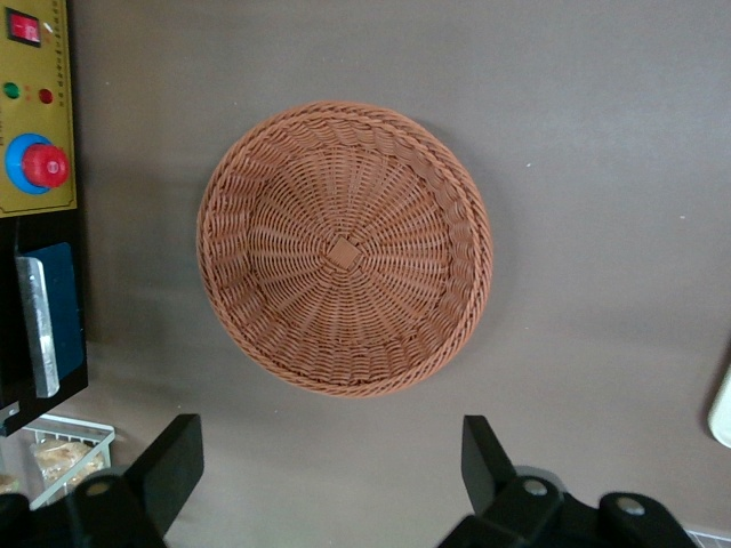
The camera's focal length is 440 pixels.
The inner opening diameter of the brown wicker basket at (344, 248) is 27.4 centimeters.
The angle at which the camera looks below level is 71 degrees.
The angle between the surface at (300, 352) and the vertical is 33 degrees.
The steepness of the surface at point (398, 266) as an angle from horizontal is 6 degrees.
